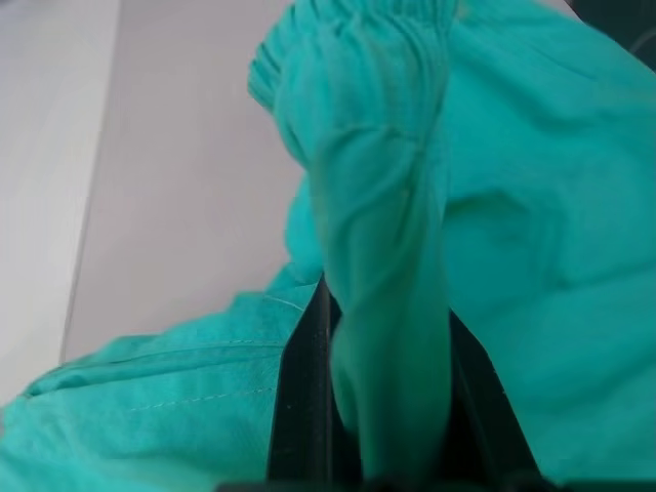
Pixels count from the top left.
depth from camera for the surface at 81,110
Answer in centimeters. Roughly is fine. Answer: That's 39 cm.
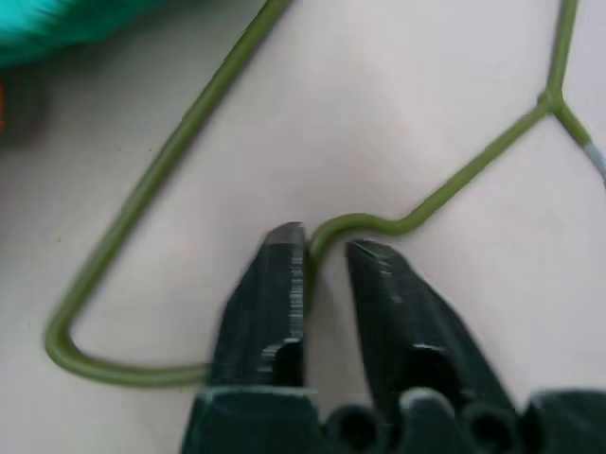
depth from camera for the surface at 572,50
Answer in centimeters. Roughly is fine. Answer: That's 13 cm.
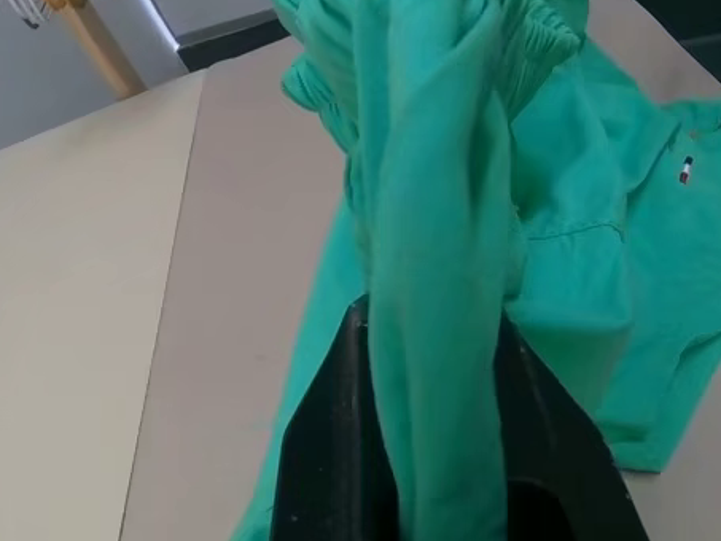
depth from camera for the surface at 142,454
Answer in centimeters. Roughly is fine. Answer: That's 33 cm.
